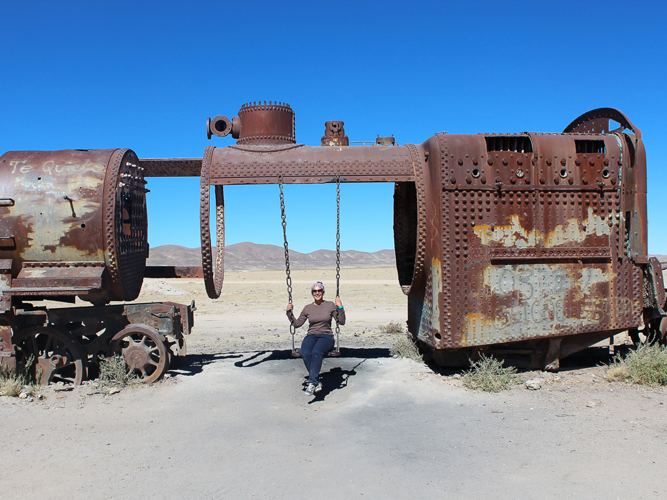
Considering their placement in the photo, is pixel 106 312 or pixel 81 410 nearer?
pixel 81 410

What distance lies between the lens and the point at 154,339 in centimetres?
734

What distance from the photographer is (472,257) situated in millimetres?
6853

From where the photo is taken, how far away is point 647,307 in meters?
7.49

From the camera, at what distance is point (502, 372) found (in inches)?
280

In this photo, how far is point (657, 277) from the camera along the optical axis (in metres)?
7.28

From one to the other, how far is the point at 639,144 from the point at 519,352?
3.43 metres

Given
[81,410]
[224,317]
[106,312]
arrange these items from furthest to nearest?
[224,317] → [106,312] → [81,410]

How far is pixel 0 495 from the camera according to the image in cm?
419

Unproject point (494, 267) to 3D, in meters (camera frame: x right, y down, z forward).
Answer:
(2.20, 0.24, 6.90)

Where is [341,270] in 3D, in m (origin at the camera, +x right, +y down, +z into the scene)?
(1.03, 2.54, 63.62)

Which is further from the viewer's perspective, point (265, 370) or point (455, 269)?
point (265, 370)

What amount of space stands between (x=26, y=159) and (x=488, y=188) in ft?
21.8

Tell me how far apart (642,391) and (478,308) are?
7.52 ft

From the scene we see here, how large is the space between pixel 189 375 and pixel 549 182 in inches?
235

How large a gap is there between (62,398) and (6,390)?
2.30 feet

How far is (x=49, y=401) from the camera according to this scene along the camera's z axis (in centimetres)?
660

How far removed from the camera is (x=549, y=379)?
7.08 metres

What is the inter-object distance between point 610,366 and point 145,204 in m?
7.82

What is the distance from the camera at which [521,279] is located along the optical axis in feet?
22.7

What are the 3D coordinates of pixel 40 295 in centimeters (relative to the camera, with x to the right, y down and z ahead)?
(-401, 63, 705)

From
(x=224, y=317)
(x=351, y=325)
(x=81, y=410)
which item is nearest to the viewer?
(x=81, y=410)
